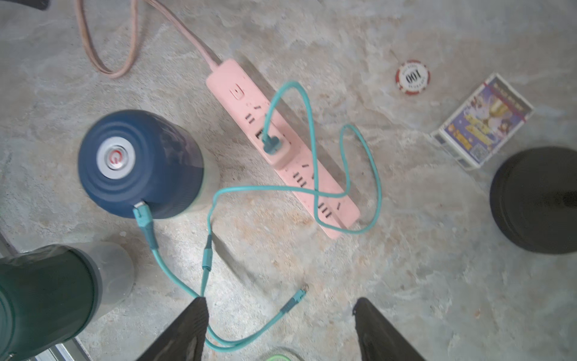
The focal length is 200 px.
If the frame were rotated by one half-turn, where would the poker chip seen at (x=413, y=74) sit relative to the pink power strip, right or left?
left
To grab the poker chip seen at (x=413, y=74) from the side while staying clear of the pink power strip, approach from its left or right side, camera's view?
right
